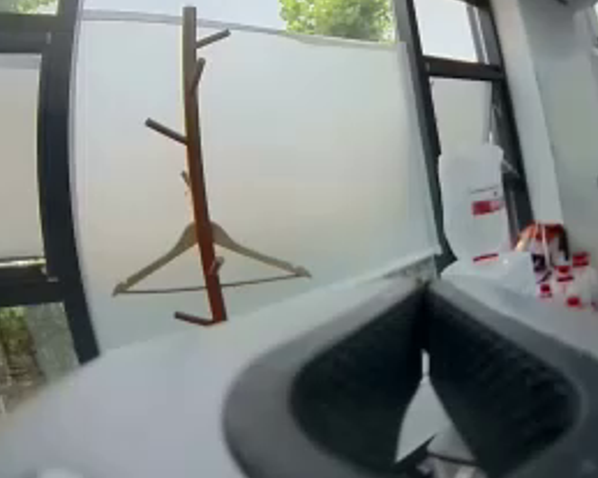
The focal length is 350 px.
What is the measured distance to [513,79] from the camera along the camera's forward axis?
2.087m

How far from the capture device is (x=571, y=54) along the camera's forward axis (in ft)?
7.455

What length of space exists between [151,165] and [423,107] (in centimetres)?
143.0

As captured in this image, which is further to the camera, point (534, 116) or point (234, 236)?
point (534, 116)

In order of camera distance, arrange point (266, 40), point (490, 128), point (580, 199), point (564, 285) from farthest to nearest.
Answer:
1. point (490, 128)
2. point (580, 199)
3. point (564, 285)
4. point (266, 40)

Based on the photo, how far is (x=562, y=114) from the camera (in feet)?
5.957

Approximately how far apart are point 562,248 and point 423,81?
1587 mm

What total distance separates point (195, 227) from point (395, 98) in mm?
1492

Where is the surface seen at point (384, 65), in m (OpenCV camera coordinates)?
(0.459, -0.979, 1.788)

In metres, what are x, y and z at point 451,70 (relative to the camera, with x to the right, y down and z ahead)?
(0.969, -1.070, 1.929)

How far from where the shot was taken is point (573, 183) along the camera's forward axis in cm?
189.4

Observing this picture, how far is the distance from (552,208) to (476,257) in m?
1.376

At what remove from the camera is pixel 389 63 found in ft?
5.899

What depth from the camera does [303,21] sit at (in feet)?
5.177

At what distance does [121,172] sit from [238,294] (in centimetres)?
65.4

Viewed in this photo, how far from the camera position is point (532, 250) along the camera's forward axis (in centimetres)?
204.0

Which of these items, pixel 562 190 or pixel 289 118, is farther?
pixel 562 190

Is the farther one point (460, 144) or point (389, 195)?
point (460, 144)

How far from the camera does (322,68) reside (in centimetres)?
163.3

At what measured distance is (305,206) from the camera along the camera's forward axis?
165.7 centimetres

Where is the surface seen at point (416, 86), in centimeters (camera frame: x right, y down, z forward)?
(65.9, -86.2, 179.8)

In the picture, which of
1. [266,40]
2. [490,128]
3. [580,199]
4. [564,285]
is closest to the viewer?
[266,40]

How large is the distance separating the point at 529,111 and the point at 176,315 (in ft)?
8.209
